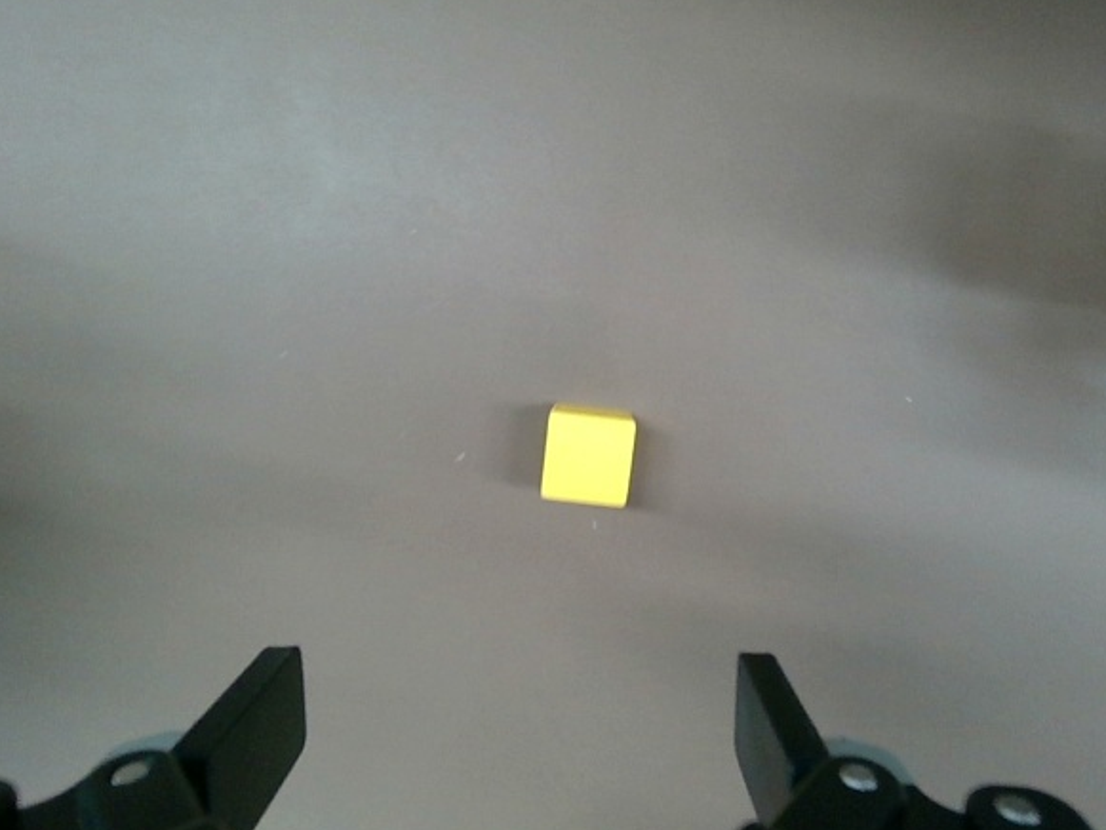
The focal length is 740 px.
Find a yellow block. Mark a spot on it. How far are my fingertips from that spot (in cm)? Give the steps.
Where the fingertips would meet: pixel (527, 670), depth ≈ 16.4 cm
Yellow block: pixel (591, 442), depth ≈ 42.4 cm
Ahead = object depth - fingertip depth = 42.4 - 16.4 = 26.0 cm
Right of the fingertips ≈ 1.9 cm
Down from the fingertips ≈ -3.7 cm
Total distance = √(ahead² + right² + down²) = √(26.0² + 1.9² + (-3.7)²) = 26.3 cm
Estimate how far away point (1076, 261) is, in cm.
44.1
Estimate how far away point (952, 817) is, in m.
0.103
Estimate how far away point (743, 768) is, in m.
0.142
